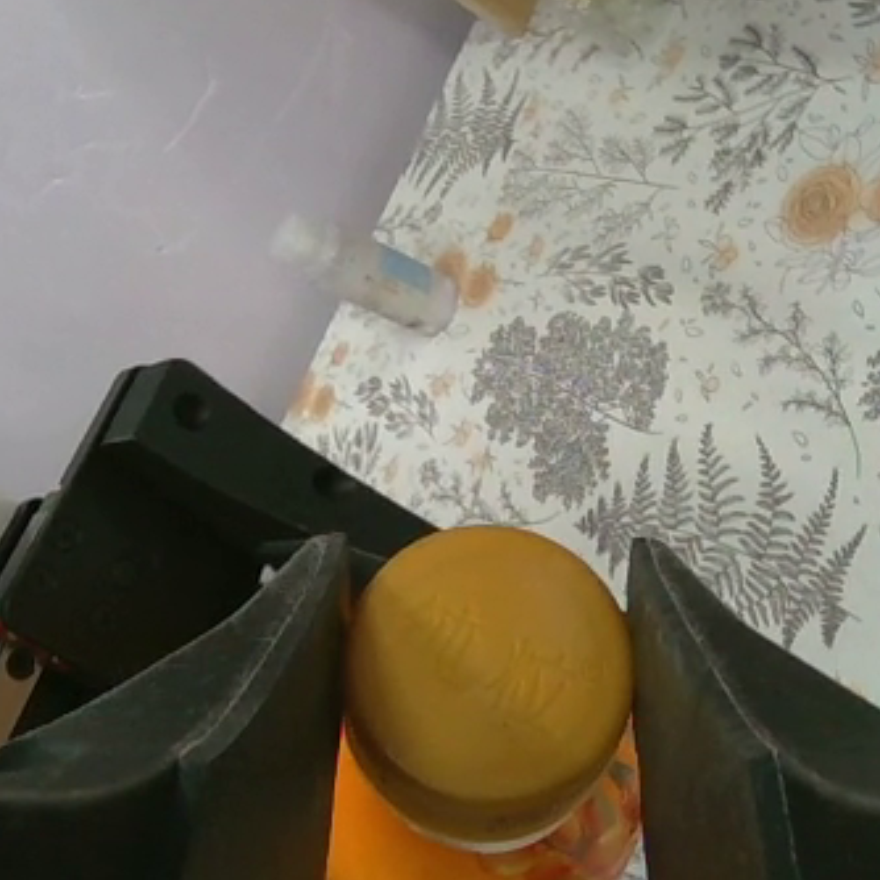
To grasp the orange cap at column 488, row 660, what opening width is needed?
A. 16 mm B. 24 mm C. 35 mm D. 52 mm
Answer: C.
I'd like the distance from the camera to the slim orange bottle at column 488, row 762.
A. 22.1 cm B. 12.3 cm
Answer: B.
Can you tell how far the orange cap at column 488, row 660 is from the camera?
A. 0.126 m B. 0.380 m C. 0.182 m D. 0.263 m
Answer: A.
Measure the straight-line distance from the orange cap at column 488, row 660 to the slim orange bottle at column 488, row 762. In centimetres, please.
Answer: 1.2 cm
